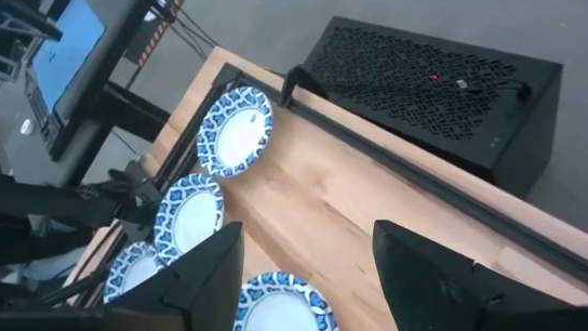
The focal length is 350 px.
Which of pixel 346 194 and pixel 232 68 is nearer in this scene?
pixel 346 194

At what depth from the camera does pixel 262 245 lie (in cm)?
59.3

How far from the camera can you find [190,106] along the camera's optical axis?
82.2cm

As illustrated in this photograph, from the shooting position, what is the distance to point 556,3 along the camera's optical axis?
1288mm

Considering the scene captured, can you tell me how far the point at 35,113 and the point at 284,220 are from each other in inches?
40.82

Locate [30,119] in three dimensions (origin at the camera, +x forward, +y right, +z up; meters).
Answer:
(1.165, -0.917, 0.160)

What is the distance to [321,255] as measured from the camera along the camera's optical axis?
20.89 inches

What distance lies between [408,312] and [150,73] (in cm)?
289.7

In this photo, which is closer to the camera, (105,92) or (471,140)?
(471,140)

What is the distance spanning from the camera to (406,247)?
3.41 inches

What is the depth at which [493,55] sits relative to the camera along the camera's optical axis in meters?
0.765

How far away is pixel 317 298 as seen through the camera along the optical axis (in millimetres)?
466

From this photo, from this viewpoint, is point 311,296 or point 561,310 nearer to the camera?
point 561,310

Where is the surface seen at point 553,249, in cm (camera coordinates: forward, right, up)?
(38.3, 27.5, -8.9)

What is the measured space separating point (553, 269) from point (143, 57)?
2995mm

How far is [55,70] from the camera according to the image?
3.229 feet

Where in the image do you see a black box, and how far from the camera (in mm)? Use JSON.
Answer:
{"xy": [436, 84], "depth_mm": 812}

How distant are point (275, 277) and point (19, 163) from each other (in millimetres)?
1092
